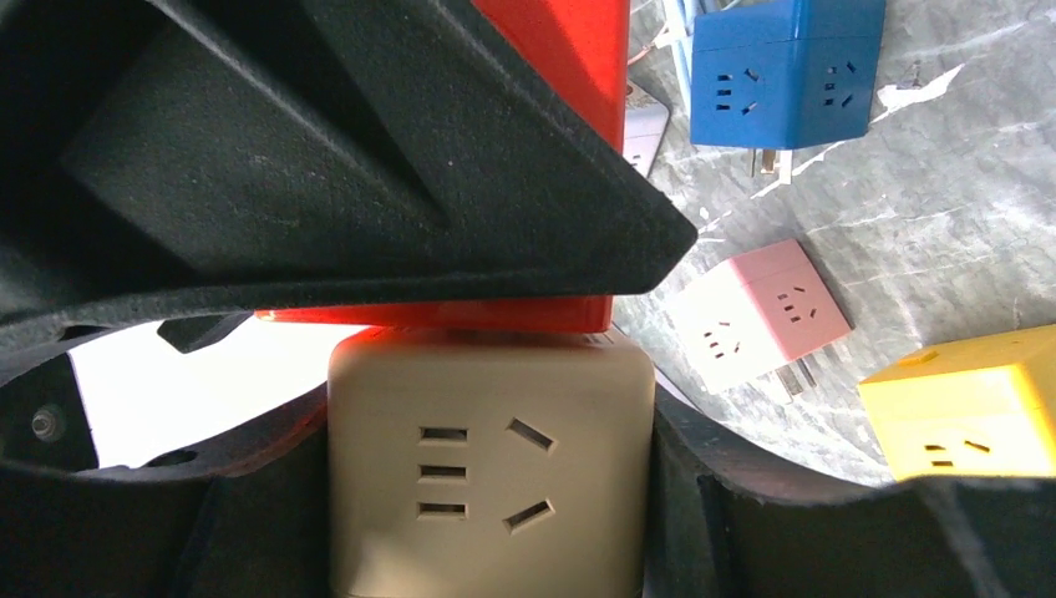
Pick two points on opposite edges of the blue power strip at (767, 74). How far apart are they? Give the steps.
Actual size ≈ 7.9 cm
Edges: (693, 74), (876, 74)
Size in the image = 876 − 693 = 183 px
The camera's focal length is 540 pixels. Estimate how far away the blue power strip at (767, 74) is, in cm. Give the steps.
Depth = focal length × actual size ÷ size in the image = 540 × 7.9 ÷ 183 = 23.3 cm
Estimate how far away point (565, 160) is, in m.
0.075
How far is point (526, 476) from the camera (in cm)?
8.8
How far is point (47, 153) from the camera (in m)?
0.066
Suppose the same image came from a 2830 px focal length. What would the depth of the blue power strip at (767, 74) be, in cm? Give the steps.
Depth = focal length × actual size ÷ size in the image = 2830 × 7.9 ÷ 183 = 122.2 cm
